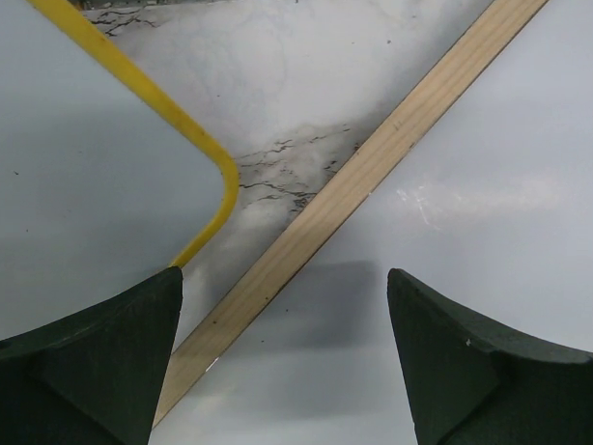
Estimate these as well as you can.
[request] How far does the camera sit from point <245, 280>?
[reply] Approximately 161 mm
[request] Report the depth value at point <413, 326>.
[reply] Approximately 115 mm
[request] Check whether the distance from the camera to point <30, 363> exceeds 40 mm. (Y/N)
[reply] Y
